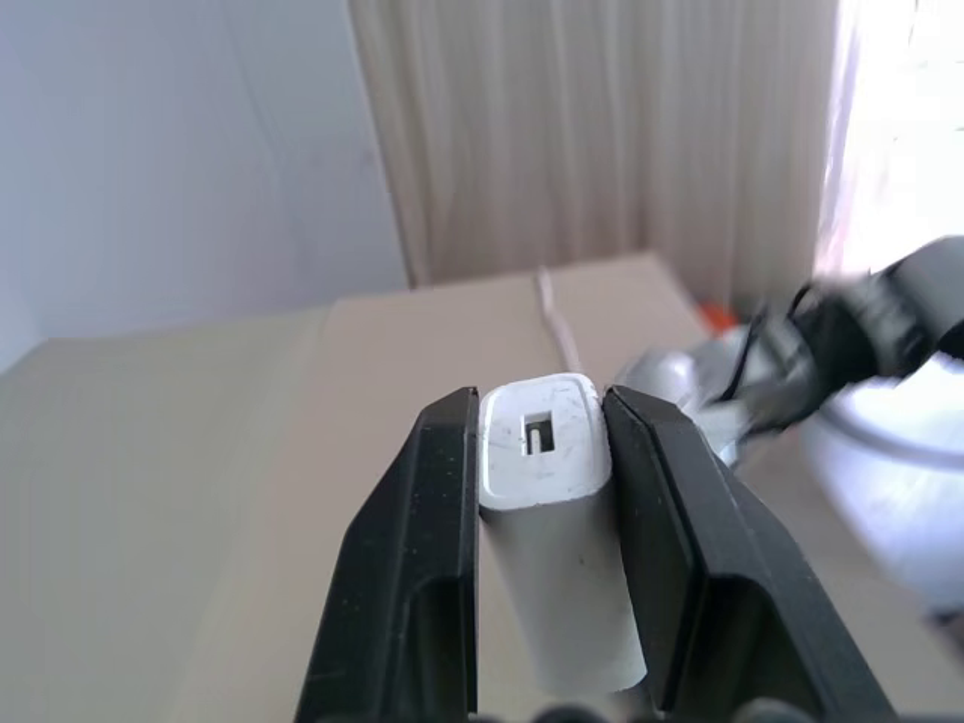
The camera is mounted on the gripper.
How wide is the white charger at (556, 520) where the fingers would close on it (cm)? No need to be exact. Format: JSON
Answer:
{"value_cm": 2}
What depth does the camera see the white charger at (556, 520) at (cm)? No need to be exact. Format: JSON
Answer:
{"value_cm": 8}
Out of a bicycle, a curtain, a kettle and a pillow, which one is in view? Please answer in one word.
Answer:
Curtain
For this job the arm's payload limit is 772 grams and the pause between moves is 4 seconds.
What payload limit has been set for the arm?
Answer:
The payload limit is set at 772 grams.
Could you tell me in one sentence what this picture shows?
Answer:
A black gripper holds a small white block-like object above a pale surface, with a pale wall, a beige curtain and a bright area blurred behind it.
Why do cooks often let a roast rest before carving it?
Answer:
Resting lets the juices settle back into the meat, so less is lost when it is cut.
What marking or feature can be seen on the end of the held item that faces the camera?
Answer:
There is a small, dark, roughly square opening in its smooth face.
